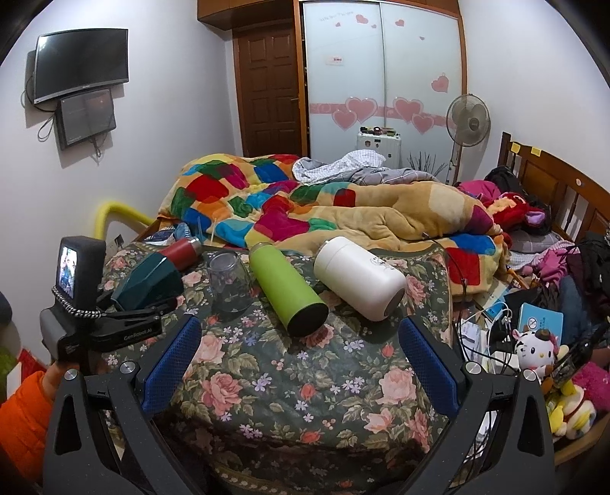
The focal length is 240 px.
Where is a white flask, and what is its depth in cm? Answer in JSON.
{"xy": [371, 286], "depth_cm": 30.3}
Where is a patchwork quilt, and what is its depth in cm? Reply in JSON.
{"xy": [246, 201], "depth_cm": 94.0}
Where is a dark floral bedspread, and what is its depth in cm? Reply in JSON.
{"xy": [331, 411], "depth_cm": 23.8}
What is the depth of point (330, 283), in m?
0.36
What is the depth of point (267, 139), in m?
2.71
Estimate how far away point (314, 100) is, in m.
1.83
